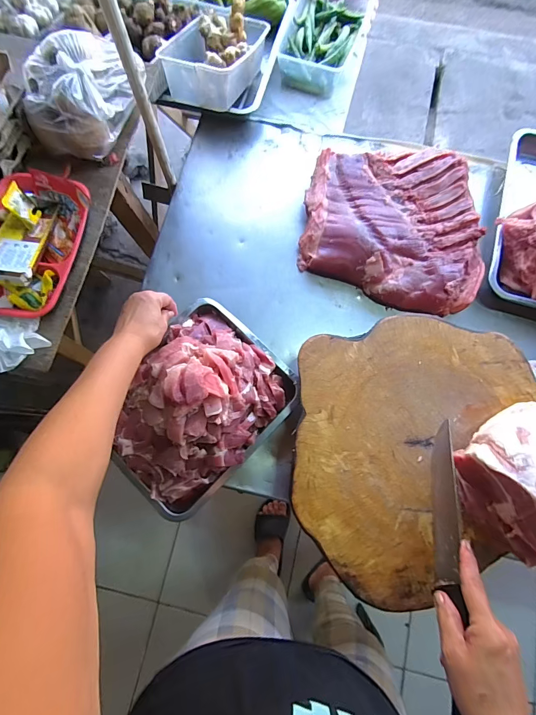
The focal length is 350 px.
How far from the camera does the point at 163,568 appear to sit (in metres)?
1.154

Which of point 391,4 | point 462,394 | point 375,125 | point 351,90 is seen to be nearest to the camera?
point 462,394

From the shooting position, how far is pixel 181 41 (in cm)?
69.1

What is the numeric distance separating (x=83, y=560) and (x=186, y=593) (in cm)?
107.1

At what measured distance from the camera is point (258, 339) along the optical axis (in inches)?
24.49

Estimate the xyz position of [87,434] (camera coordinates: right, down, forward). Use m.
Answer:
(-0.176, 0.075, 0.349)

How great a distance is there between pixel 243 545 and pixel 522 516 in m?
0.917

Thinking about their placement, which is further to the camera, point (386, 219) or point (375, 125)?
point (375, 125)

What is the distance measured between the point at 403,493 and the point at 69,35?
31.85 inches

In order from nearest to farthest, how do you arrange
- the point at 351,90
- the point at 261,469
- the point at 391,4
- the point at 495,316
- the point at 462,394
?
the point at 462,394, the point at 261,469, the point at 495,316, the point at 351,90, the point at 391,4

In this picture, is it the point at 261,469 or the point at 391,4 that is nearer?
the point at 261,469

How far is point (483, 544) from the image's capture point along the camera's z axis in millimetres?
498

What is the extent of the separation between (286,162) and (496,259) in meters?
0.464

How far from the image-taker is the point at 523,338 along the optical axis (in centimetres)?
66.8

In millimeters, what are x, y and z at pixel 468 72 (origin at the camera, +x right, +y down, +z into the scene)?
(1000, -1423, 1723)

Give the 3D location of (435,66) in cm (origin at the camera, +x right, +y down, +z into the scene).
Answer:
(83.5, -144.7, 171.4)

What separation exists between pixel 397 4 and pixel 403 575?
9.254 ft

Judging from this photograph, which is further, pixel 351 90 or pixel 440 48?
pixel 440 48

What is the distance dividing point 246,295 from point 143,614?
3.542 ft

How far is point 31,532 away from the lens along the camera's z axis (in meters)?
0.247

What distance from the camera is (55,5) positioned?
69.7cm

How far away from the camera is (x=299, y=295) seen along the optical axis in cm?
67.6

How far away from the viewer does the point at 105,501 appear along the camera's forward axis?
1092mm
